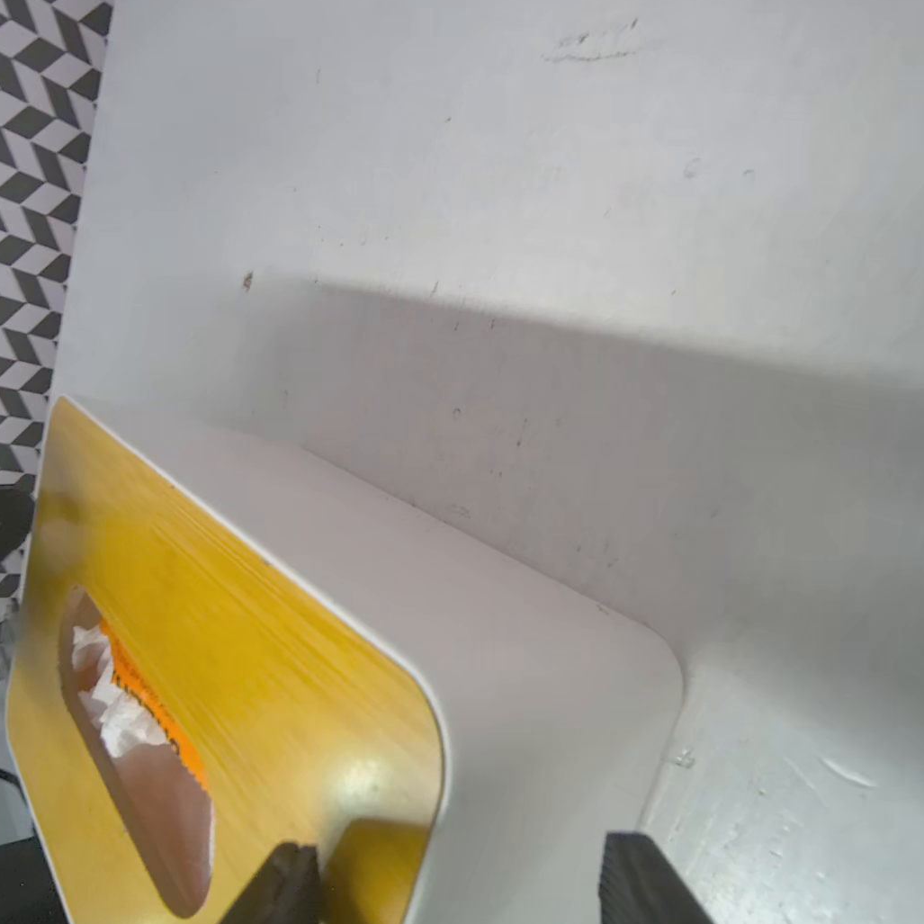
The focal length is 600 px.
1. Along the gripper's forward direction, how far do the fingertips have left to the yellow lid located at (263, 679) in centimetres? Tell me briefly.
Around 2.6cm to go.
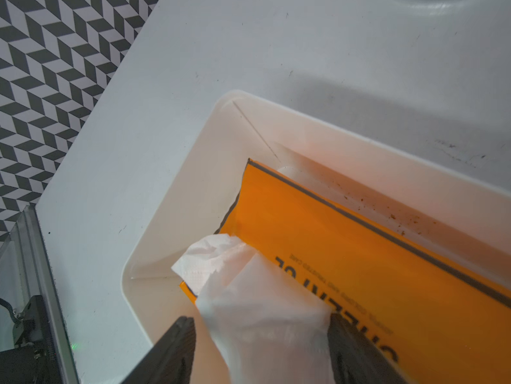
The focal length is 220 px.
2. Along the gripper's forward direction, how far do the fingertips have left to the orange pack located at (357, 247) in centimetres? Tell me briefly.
Around 1.3cm to go.
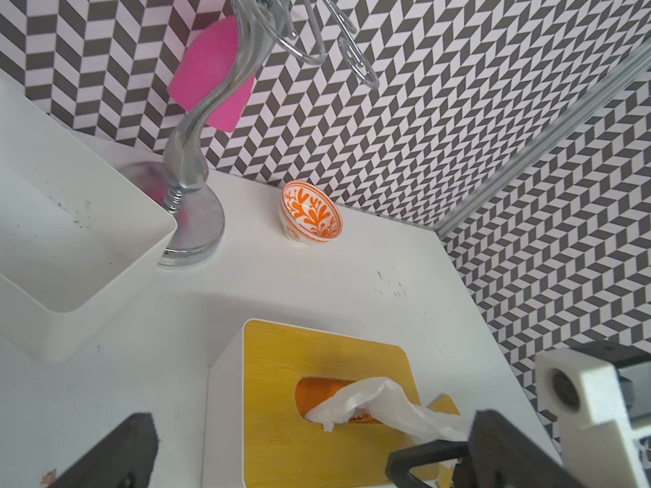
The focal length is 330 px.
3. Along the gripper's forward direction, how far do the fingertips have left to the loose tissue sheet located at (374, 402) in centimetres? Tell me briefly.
Around 12.5cm to go.
